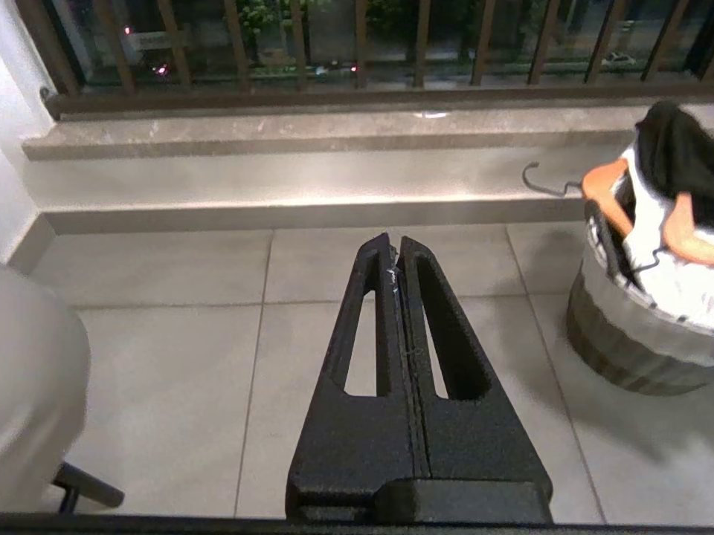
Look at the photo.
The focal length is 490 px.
| depth reading for point column 148, row 147 (meters) | 1.013 |
| sensor-to-point column 529, row 72 distance (meters) | 1.033 |
| point column 268, row 327 distance from lens (meters) | 1.014 |
| depth at point column 103, row 306 (meters) | 1.054 |
| range point column 103, row 306 to point column 268, row 327 (meters) | 0.375 |
| measured depth of point column 338, row 186 (meters) | 1.143 |
